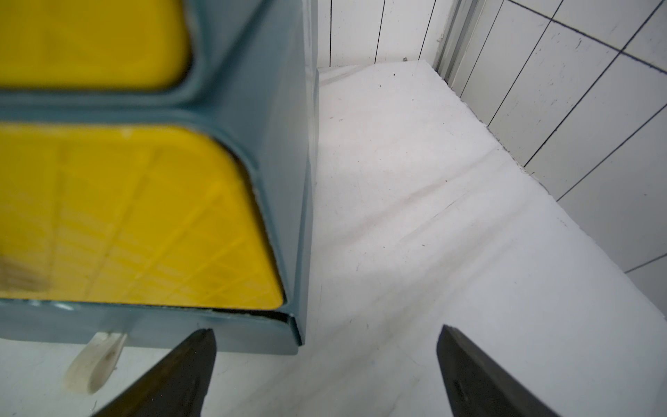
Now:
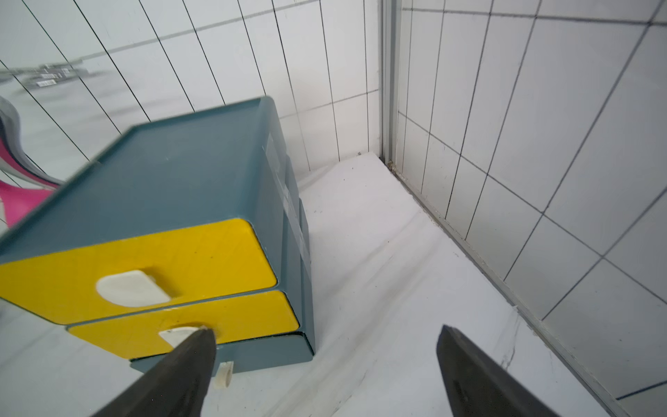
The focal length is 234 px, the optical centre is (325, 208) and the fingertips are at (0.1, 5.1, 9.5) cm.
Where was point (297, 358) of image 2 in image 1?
[271, 347]
